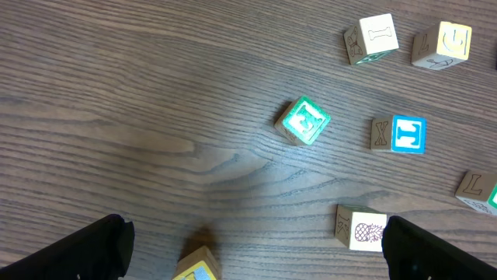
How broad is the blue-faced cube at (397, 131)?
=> 1.2 in.
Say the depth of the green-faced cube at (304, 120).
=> 7.9 in.
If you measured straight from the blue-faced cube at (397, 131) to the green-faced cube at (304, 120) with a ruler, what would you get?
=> 3.2 in.
